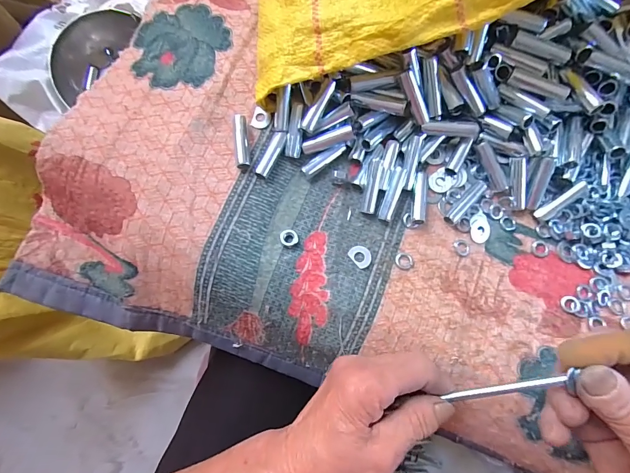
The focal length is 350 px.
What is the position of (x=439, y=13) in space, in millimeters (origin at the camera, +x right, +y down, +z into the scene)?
(76, -137, 216)

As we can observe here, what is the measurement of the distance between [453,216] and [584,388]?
0.14 metres

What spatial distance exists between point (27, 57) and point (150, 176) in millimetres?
395

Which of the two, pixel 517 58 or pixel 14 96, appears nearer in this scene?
pixel 517 58

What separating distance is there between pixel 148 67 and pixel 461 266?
0.31m

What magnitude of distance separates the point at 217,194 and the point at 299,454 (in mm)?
189

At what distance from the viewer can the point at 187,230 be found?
26.8 cm

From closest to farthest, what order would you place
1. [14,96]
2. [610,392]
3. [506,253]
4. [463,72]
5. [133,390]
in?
1. [610,392]
2. [463,72]
3. [506,253]
4. [14,96]
5. [133,390]

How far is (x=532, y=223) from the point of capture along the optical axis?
11.51 inches

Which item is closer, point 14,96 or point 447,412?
point 447,412

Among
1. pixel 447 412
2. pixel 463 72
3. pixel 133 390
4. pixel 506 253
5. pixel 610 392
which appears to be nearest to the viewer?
pixel 610 392

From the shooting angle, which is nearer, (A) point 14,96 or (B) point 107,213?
(B) point 107,213

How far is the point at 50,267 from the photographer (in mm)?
287

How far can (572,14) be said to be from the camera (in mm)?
255

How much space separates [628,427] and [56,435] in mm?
836

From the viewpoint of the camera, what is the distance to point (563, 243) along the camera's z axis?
288 mm

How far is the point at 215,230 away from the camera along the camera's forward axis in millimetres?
270

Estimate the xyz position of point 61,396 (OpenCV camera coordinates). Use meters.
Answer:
(-0.486, 0.306, 0.673)

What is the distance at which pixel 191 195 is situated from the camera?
27.3 centimetres

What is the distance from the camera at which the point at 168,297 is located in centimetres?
29.6

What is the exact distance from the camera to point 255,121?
0.956 feet

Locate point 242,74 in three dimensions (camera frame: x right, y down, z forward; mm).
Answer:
(-61, -137, 297)

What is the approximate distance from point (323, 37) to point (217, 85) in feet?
0.34
